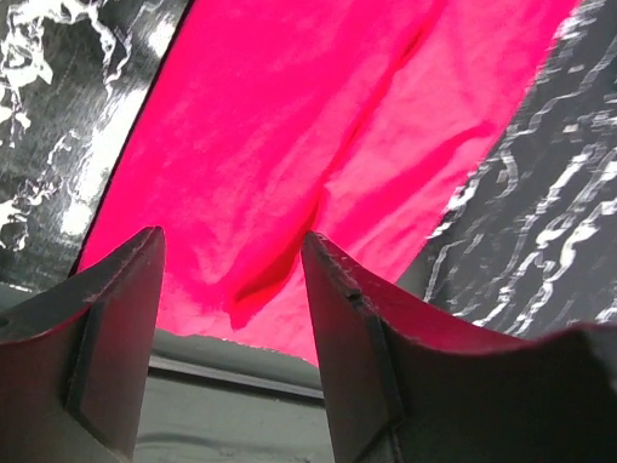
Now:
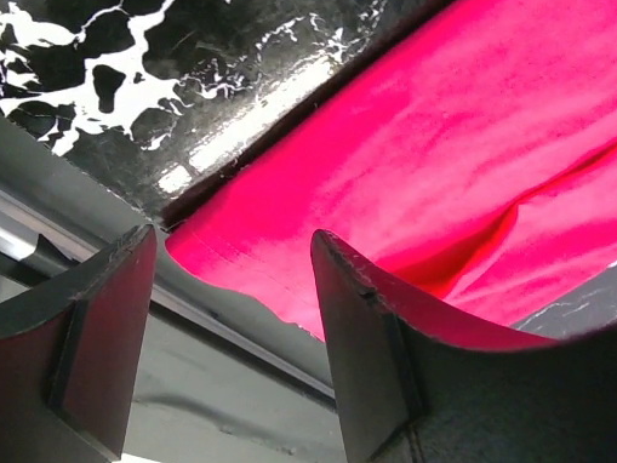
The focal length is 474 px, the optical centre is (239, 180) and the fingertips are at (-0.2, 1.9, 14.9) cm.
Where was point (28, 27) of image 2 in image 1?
out of view
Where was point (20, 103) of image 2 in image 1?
out of view
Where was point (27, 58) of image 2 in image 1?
out of view
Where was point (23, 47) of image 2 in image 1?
out of view
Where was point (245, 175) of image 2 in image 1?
[90, 243]
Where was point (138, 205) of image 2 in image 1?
[35, 288]
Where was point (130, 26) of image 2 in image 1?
out of view
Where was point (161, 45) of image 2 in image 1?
out of view
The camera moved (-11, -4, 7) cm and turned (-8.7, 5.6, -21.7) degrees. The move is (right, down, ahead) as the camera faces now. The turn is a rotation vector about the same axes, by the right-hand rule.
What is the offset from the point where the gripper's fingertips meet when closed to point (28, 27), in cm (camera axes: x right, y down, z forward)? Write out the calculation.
Same point in image 1: out of view, so can't triangulate
Estimated depth ≈ 13.7 cm
Right of the camera = (x - centre x) * depth / focal length = (28 - 239) * 13.7 / 474 = -6.1 cm
Down from the camera = (y - centre y) * depth / focal length = (27 - 180) * 13.7 / 474 = -4.4 cm
From the fingertips = (right, down, depth) - fingertips = (-6.1, -4.4, 13.7) - (-0.2, 1.9, 14.9) = (-5.9, -6.3, -1.2) cm
Between the fingers? no
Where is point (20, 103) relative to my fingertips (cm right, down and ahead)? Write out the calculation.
Same point in image 1: out of view, so can't triangulate
Estimated depth ≈ 15.2 cm
Right of the camera = (x - centre x) * depth / focal length = (20 - 239) * 15.2 / 474 = -7.0 cm
Down from the camera = (y - centre y) * depth / focal length = (103 - 180) * 15.2 / 474 = -2.5 cm
From the fingertips = (right, down, depth) - fingertips = (-7.0, -2.5, 15.2) - (-0.2, 1.9, 14.9) = (-6.8, -4.4, 0.3) cm
Between the fingers? no
